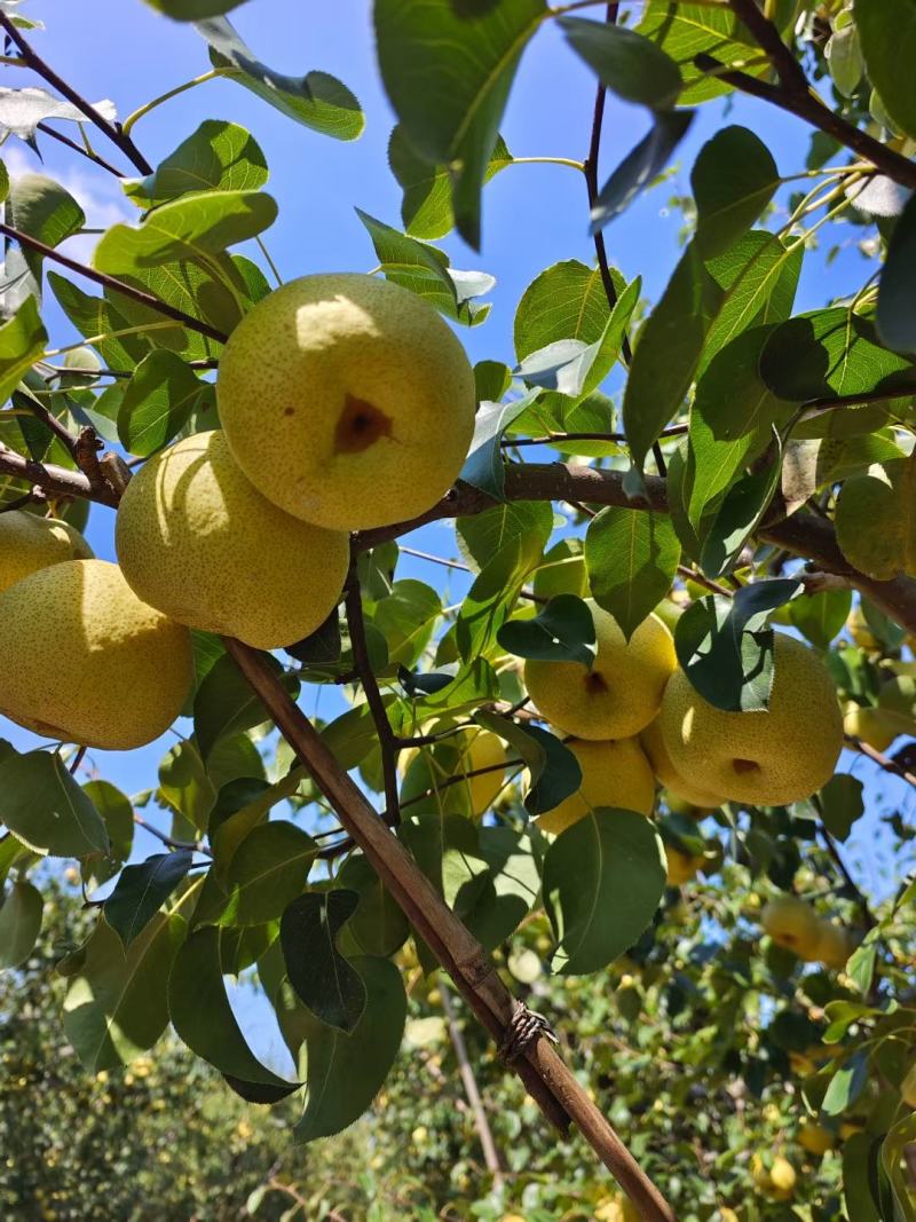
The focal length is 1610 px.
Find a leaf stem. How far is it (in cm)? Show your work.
Position in the image: (168, 95)
Edges: (121, 125), (224, 69)
Size in pixels = √((224 - 121)² + (125 - 69)²) = 117 px
Actual size ≈ 4.4 cm
Depth = focal length · actual size / size in pixels = 1610 · 4.4 / 117 = 60.5 cm
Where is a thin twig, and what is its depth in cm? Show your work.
Position in the image: (372, 700)
Edges: (353, 564), (397, 822)
Size in pixels = √((397 - 353)² + (822 - 564)²) = 262 px
Actual size ≈ 10.3 cm
Depth = focal length · actual size / size in pixels = 1610 · 10.3 / 262 = 63.3 cm
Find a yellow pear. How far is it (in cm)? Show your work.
Position in the image: (348, 401)
Edges: (245, 315), (449, 487)
Size in pixels = √((449 - 245)² + (487 - 315)²) = 267 px
Actual size ≈ 8.4 cm
Depth = focal length · actual size / size in pixels = 1610 · 8.4 / 267 = 50.7 cm
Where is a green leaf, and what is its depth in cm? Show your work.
Position in the image: (670, 353)
Edges: (633, 460), (699, 255)
Size in pixels = √((699 - 633)² + (460 - 255)²) = 215 px
Actual size ≈ 6.4 cm
Depth = focal length · actual size / size in pixels = 1610 · 6.4 / 215 = 47.9 cm
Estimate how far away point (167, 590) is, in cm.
54.6
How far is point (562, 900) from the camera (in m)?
0.643
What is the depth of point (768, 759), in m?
0.667
